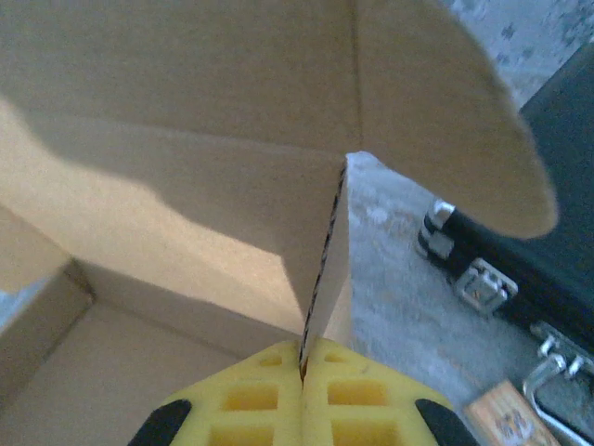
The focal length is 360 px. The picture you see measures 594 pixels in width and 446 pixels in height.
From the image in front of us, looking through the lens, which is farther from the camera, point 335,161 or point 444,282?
point 444,282

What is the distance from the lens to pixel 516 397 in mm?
198

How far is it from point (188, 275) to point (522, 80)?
0.351 meters

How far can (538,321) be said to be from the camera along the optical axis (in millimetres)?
200

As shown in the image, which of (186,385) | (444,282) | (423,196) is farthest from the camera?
(423,196)

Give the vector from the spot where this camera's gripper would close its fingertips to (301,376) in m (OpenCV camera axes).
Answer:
(0.000, -0.004, -0.020)

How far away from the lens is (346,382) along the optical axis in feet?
0.234

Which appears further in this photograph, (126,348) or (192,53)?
(126,348)

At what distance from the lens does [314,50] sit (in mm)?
62

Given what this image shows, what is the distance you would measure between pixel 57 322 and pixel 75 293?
0.022 metres

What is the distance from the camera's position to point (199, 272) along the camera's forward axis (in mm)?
162

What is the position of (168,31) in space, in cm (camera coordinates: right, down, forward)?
(-2.5, -3.7, 7.0)

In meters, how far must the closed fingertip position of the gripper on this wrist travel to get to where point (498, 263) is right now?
0.149

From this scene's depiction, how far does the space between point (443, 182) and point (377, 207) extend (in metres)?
0.212

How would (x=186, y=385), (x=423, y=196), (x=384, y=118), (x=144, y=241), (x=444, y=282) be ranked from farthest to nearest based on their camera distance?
(x=423, y=196)
(x=444, y=282)
(x=186, y=385)
(x=144, y=241)
(x=384, y=118)

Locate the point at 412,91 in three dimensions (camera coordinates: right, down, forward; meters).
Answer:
(0.019, -0.022, 0.061)

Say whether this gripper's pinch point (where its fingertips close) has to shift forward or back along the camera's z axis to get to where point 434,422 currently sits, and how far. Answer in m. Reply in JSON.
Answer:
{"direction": "back", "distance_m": 0.037}

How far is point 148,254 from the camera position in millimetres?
168

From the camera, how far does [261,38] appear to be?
0.211ft

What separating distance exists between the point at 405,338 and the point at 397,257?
2.24 inches

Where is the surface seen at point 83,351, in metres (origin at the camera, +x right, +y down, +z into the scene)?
(-0.145, 0.087, 0.243)

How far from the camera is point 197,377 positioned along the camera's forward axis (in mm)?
229

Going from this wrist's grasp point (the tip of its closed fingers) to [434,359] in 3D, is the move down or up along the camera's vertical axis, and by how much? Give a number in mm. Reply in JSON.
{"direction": "down", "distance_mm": 49}

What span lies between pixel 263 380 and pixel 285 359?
0.034ft

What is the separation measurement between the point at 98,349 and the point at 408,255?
22.4 cm

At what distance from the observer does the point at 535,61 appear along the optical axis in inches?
14.15
